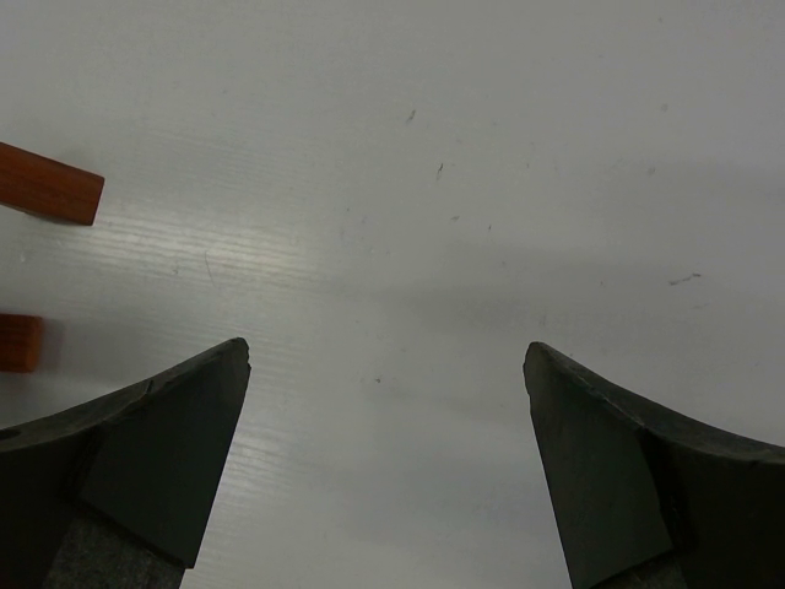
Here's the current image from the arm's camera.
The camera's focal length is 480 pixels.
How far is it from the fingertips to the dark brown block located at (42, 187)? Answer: 228 millimeters
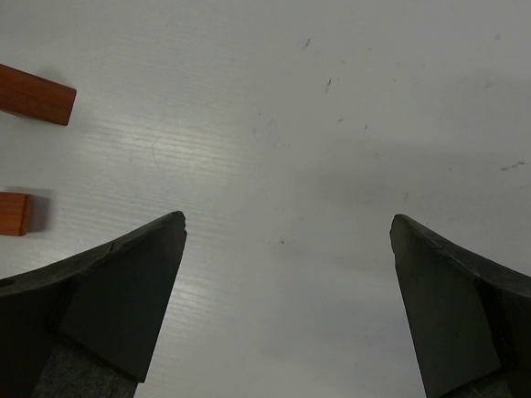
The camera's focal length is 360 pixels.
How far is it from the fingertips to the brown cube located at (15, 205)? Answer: 216 millimeters
